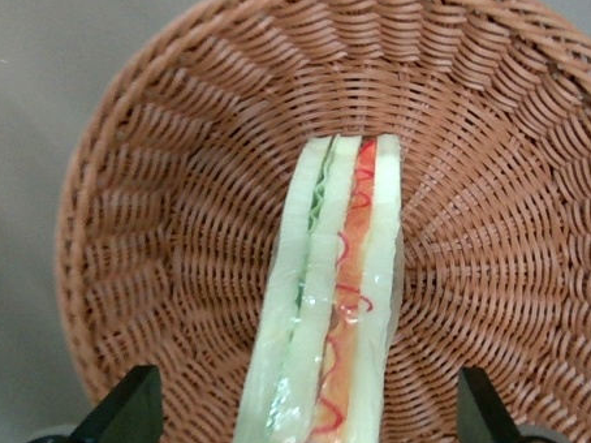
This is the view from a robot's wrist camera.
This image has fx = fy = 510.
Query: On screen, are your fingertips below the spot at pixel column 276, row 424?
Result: no
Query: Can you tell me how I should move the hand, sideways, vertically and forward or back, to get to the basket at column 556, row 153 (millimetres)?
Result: 115 right, 66 up, 100 forward
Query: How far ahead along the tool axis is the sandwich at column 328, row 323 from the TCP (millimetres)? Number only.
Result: 27
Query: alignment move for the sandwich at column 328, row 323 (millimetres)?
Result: 4 right, 6 up
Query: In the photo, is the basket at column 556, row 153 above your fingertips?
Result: yes
